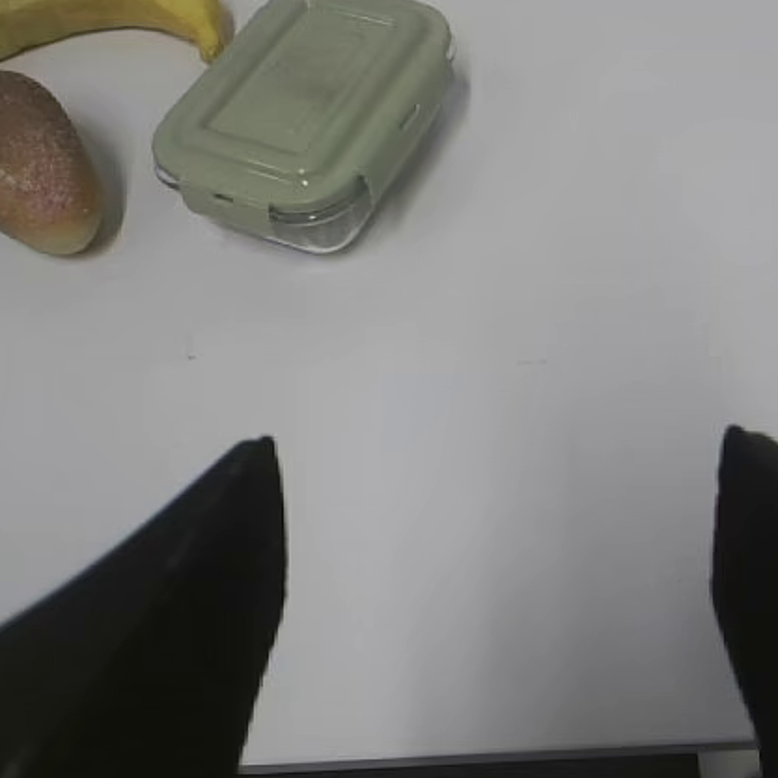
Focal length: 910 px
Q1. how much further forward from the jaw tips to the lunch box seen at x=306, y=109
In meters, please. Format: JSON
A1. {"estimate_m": 0.31}

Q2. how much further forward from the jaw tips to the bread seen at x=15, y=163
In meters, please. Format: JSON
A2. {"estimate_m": 0.30}

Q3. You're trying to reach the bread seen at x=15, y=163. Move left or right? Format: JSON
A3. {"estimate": "left"}

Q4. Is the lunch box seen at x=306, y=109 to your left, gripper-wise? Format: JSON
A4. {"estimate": true}

